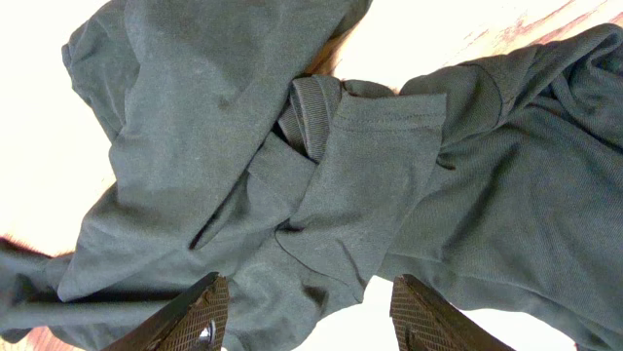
Input: Report the distance the ribbed collar @ [311, 111] lies ahead of the fingertips along the gripper's heading. Report lengths in centimetres.
Output: Roughly 10.7 cm.
Input: Estimate the vertical offset, in the end effector's frame, from the end-effector axis to the ribbed collar @ [311, 111]. Report lengths in centimetres.
Output: 2.9 cm up in the tool frame.
